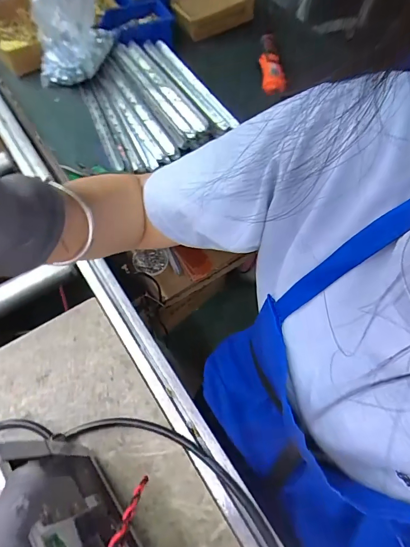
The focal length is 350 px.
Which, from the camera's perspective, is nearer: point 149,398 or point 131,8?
point 149,398

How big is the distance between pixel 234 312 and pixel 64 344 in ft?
2.964

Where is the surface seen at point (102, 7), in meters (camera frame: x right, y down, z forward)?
(-0.259, -0.676, 0.892)

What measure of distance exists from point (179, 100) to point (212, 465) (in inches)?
25.48

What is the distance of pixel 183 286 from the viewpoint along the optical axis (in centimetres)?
97.4

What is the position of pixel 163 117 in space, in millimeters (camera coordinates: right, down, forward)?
(-82, -308, 697)

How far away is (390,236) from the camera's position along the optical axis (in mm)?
212

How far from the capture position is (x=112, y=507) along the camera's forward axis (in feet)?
1.374

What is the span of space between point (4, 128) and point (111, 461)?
68.5cm

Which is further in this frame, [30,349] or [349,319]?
[30,349]

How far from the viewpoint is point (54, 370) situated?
0.507m

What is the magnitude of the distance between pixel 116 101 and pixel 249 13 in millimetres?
467

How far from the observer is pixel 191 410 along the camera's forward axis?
484mm

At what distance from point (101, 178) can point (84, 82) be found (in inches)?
22.59

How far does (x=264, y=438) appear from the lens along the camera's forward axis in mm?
484

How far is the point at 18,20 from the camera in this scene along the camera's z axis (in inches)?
36.05

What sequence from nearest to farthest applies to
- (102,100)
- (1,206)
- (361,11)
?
1. (1,206)
2. (102,100)
3. (361,11)

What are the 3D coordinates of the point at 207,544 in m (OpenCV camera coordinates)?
(0.003, 0.318, 0.413)

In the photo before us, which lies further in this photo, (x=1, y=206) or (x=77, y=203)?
(x=77, y=203)

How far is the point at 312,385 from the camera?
28.5 cm

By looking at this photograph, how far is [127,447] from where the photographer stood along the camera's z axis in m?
0.461

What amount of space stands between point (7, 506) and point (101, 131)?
2.134ft

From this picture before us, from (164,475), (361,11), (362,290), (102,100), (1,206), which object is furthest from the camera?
(361,11)
